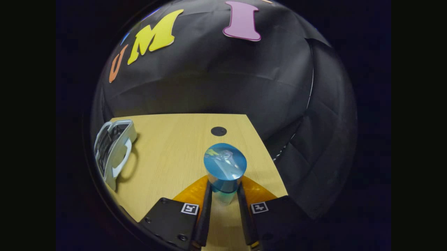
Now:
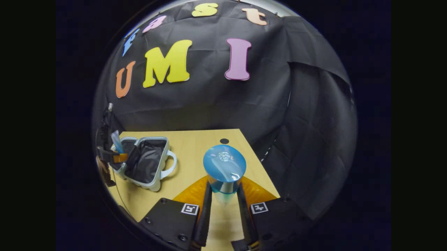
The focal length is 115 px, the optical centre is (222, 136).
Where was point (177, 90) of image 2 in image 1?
[158, 57]
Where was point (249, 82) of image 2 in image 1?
[260, 48]
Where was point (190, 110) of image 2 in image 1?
[176, 84]
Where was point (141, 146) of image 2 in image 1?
[113, 132]
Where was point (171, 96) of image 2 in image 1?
[153, 68]
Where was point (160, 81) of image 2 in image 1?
[143, 52]
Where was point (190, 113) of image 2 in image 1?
[175, 89]
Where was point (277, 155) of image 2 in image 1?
[293, 156]
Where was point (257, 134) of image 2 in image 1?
[273, 123]
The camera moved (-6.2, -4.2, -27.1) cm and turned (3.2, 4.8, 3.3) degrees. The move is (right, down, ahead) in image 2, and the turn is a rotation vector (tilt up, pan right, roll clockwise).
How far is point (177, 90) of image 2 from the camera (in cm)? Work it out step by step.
Same point in image 1: (158, 57)
Lens distortion: too large to triangulate
Estimated depth ≈ 63.5 cm
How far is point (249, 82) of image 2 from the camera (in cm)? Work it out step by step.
Same point in image 1: (260, 48)
Lens distortion: too large to triangulate
Estimated depth ≈ 66.8 cm
